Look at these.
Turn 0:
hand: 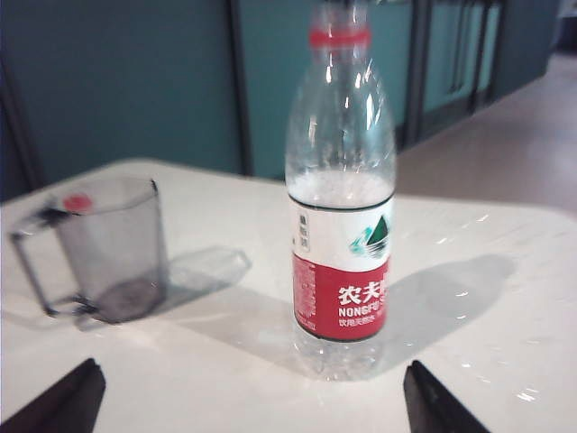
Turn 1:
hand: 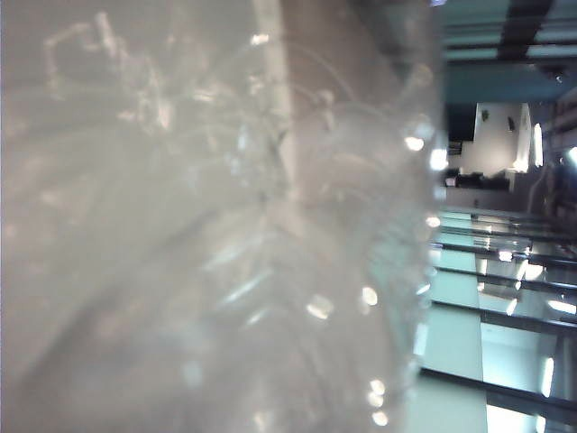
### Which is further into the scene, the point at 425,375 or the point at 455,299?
The point at 455,299 is more distant.

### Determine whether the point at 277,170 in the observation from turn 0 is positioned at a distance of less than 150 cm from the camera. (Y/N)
N.

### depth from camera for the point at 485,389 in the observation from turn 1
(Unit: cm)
The point at 485,389 in the observation from turn 1 sits about 188.6 cm away.

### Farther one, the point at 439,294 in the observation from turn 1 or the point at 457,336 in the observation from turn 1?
The more distant is the point at 439,294 in the observation from turn 1.

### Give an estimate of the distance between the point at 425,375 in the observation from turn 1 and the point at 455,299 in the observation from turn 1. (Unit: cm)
The distance is about 125.8 cm.

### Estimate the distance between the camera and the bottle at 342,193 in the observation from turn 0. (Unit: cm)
About 21.6 cm.

